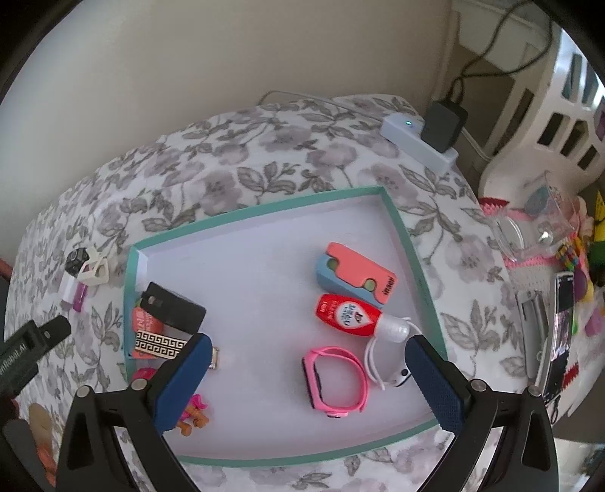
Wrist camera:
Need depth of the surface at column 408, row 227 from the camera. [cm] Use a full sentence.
The camera is separated from the surface at column 408, row 227 by 23.6 centimetres.
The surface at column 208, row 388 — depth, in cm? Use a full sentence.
From where the picture was taken, the surface at column 208, row 388 is about 18.2 centimetres away.
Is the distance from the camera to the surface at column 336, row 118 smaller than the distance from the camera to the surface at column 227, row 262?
no
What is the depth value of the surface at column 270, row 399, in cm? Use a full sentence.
The surface at column 270, row 399 has a depth from the camera of 17.7 centimetres.
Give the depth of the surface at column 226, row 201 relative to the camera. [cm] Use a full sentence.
In this image, the depth of the surface at column 226, row 201 is roughly 26.2 centimetres.
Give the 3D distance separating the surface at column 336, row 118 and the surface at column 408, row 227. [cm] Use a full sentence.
Taking depth into account, the surface at column 336, row 118 and the surface at column 408, row 227 are 22.1 centimetres apart.
